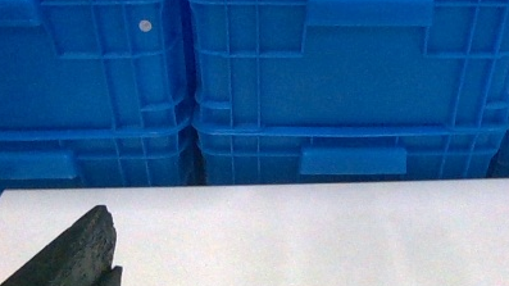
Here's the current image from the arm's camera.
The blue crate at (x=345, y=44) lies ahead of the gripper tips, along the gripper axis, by 34cm.
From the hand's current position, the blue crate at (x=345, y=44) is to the right.
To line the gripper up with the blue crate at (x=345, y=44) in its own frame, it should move 4cm to the right and 11cm down.
